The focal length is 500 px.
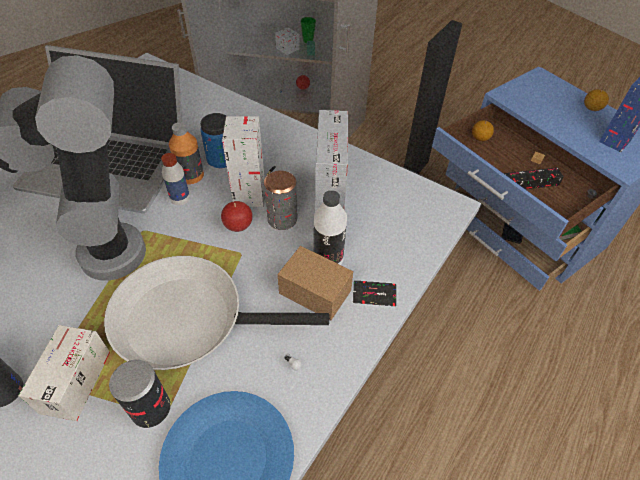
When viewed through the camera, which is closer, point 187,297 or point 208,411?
point 208,411

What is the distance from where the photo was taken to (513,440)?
1.469 m

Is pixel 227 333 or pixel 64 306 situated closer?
pixel 227 333

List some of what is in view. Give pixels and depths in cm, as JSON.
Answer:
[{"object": "jar", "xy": [213, 139], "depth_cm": 114.1}, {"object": "box", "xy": [315, 282], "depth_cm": 93.0}]

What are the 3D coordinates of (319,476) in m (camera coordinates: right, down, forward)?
(-0.001, 0.659, 1.398)

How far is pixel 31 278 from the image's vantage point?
100.6cm

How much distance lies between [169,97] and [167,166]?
0.726ft

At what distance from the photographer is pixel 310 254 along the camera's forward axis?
971 mm

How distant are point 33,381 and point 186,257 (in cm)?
33.3

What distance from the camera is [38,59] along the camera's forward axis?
268.6 cm

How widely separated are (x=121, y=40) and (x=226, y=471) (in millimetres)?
2701

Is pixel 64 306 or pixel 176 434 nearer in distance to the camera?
pixel 176 434

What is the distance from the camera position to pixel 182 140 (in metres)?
1.097

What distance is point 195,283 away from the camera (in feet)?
3.280

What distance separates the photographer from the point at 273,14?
2.347m

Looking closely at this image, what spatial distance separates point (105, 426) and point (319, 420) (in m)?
0.352

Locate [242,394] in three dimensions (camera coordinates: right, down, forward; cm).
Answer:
(-13.0, 26.0, 84.5)

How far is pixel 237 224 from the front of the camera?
1.051 metres
